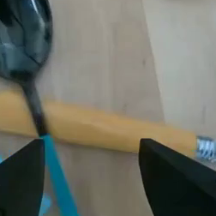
please estimate depth for the blue handle at (62, 188)
Roughly is fine. Tell me briefly.
The depth of the blue handle at (62, 188) is 5 inches.

Do you think the orange handle at (99, 128) or pixel (20, 172) is closer to the camera? Use a full sentence.
In the depth comparison of the orange handle at (99, 128) and pixel (20, 172), the closer one is pixel (20, 172).

How far away does pixel (103, 156) sit from the point where this was shot? Roughly is fine. Tell me briefly.
Pixel (103, 156) is at a depth of 5 inches.

